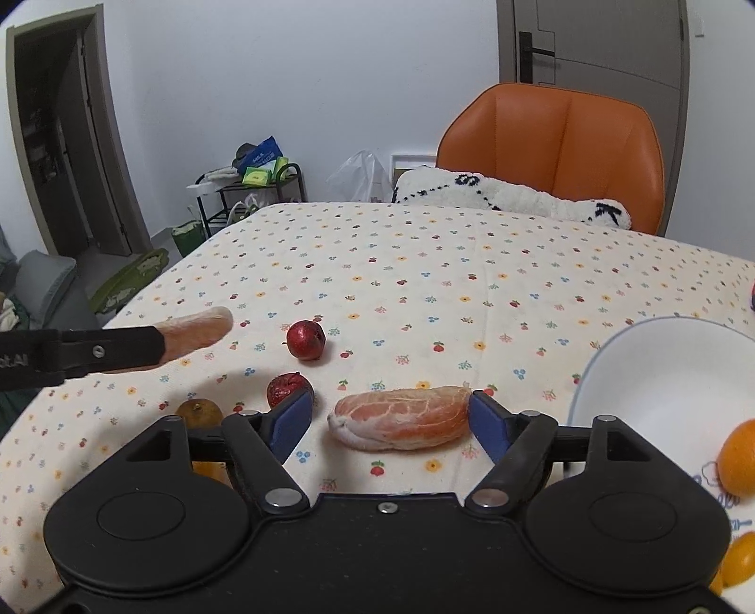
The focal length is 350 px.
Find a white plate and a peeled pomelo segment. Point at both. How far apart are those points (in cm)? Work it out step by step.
White plate: at (677, 378), depth ≈ 14.8 cm
Peeled pomelo segment: at (407, 418), depth ≈ 15.1 cm
Difference across the image ≈ 15.7 cm
Depth difference = 15.1 - 14.8 = 0.3 cm
Straight-line distance = √(difference across the image² + depth difference²) = √(15.7² + 0.3²) = 15.7 cm
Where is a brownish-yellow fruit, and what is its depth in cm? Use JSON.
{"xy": [197, 412], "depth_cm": 15.5}
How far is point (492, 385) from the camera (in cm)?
18.5
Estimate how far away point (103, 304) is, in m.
1.675
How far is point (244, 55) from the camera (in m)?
1.370
